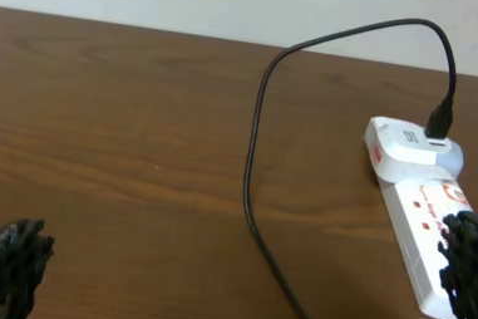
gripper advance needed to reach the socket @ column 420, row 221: 17 cm.
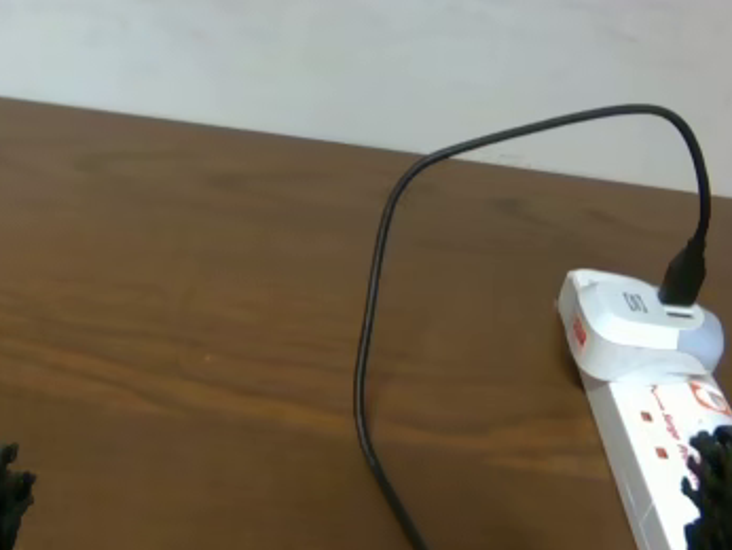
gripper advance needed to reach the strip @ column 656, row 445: 17 cm.
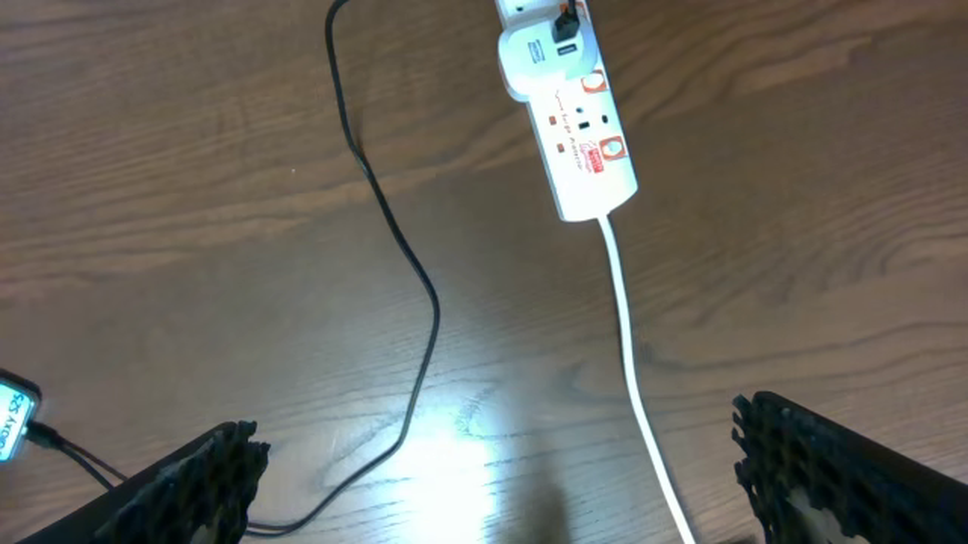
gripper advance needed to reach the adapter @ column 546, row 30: 31 cm.
